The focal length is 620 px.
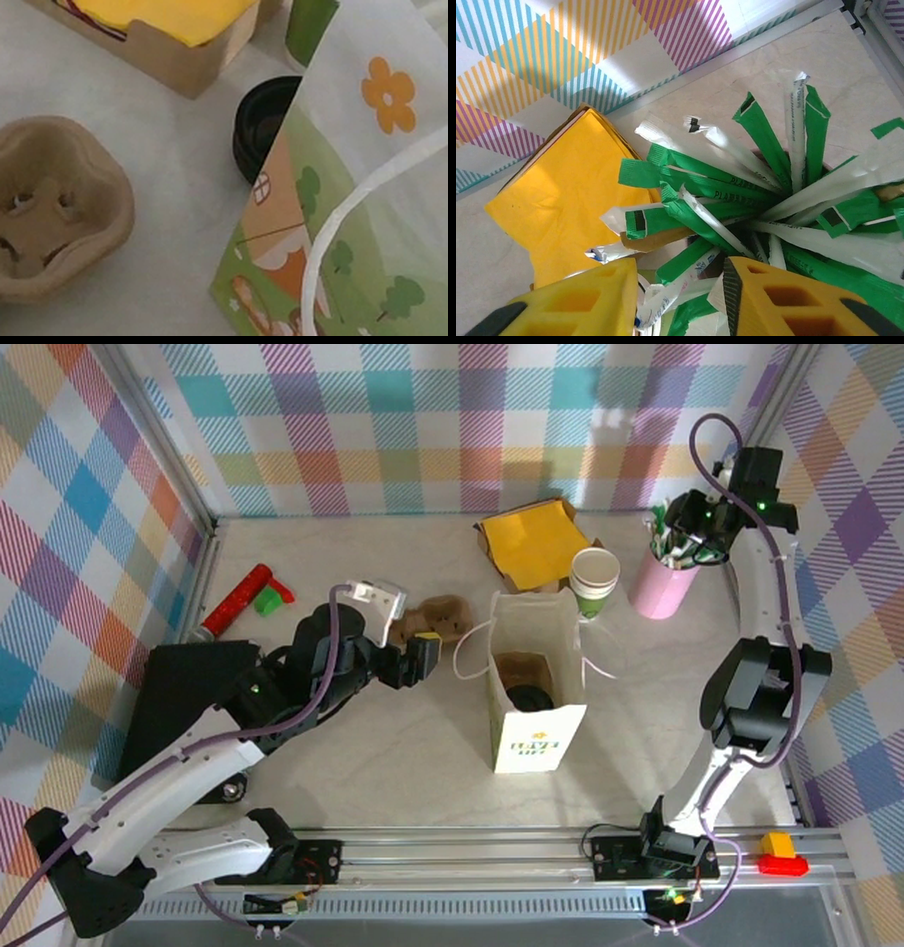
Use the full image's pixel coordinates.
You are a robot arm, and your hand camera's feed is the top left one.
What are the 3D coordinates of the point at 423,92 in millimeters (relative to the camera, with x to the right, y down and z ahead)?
(58, -22, 183)

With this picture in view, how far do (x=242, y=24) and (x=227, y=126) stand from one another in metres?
0.084

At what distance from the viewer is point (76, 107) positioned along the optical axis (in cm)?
47.4

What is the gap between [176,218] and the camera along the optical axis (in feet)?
1.430

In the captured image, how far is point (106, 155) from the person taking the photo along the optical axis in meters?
0.386

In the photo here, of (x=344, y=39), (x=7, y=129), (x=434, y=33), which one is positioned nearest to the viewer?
(x=434, y=33)

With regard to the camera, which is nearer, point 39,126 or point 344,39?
point 344,39

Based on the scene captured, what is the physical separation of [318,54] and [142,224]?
236 mm

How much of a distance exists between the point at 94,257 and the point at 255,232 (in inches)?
3.78

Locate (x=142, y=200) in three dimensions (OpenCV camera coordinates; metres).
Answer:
(-0.057, 0.023, 0.439)

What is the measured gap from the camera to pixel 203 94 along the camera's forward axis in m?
0.504

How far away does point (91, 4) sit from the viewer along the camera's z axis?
0.486 meters

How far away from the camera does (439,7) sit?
0.270 m

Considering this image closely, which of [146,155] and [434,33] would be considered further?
[146,155]

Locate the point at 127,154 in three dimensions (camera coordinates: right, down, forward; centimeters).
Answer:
(-7.2, -1.0, 45.8)

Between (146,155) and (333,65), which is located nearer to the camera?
(333,65)

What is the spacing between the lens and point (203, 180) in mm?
458

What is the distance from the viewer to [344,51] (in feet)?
0.695

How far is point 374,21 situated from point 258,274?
0.176 m

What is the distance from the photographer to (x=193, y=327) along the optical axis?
39.5 centimetres

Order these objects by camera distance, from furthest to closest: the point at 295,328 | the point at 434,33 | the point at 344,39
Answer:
the point at 295,328
the point at 344,39
the point at 434,33

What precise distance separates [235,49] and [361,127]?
0.324 m

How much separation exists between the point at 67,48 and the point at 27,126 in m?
0.141
